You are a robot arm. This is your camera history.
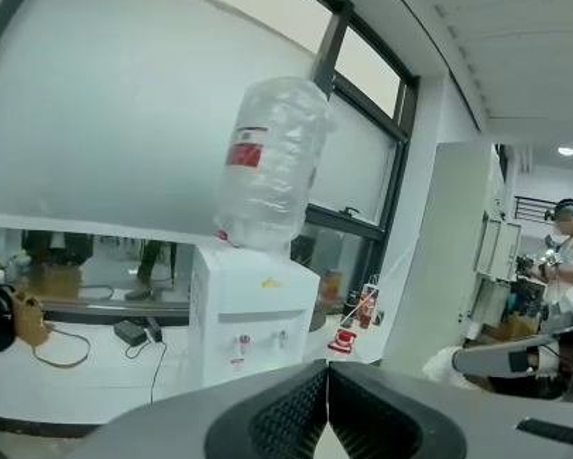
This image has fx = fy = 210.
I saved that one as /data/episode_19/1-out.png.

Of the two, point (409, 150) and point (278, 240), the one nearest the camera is point (278, 240).
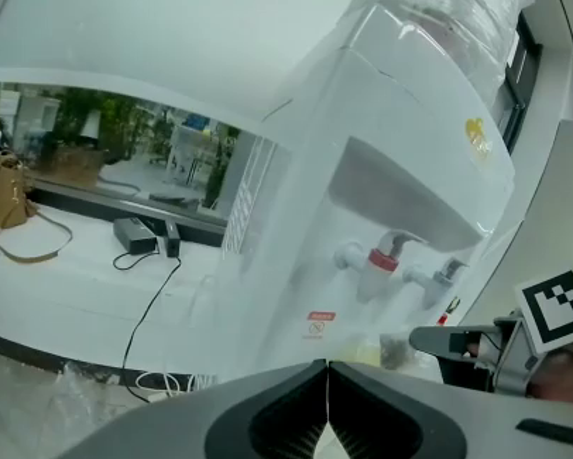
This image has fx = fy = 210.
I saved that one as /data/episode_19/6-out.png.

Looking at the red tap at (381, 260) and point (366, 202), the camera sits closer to the red tap at (381, 260).
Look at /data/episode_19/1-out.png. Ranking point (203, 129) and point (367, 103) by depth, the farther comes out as point (367, 103).
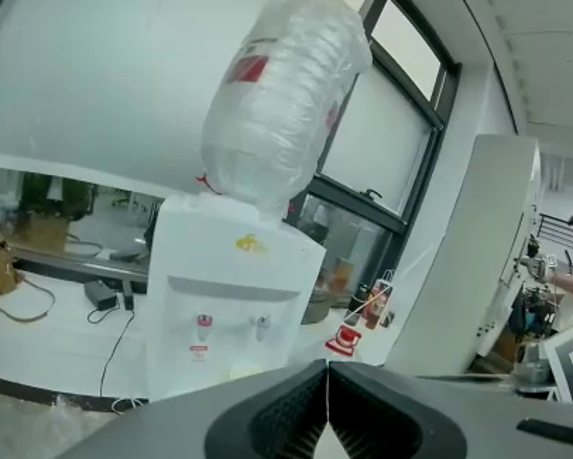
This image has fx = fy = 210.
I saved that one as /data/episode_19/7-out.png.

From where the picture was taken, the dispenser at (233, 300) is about 39 cm away.
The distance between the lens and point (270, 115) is 36 cm.
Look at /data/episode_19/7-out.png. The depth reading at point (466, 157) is 113 cm.
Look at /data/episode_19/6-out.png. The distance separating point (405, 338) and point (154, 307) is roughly 50 cm.
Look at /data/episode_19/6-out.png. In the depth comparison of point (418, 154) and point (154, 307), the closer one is point (418, 154).
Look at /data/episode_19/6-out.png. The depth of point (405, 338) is 21 cm.
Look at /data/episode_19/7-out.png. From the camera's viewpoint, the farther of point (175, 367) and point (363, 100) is point (363, 100).
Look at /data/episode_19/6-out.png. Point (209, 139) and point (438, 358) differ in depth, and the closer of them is point (438, 358).
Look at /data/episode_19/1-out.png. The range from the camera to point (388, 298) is 144 cm.
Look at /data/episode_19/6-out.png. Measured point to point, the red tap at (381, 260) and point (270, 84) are 73 cm apart.
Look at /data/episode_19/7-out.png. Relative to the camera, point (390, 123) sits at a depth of 119 cm.
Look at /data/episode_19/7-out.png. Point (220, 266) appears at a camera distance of 34 cm.
